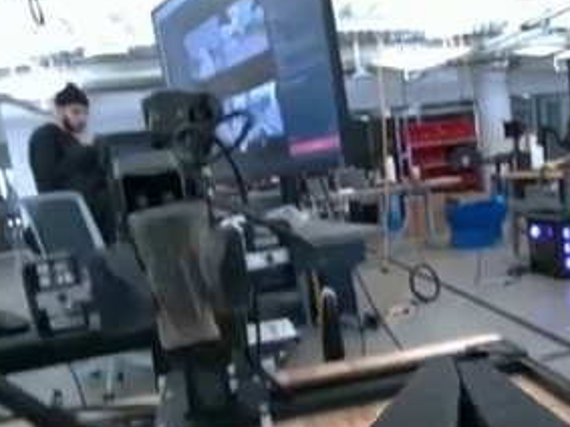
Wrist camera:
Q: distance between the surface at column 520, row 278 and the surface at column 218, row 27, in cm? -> 414.9 centimetres
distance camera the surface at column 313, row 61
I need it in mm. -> 1062 millimetres
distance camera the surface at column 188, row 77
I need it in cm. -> 148.7 centimetres
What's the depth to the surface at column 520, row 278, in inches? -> 191.9 inches
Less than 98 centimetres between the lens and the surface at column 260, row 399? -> yes
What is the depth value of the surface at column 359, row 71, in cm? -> 563.3 centimetres
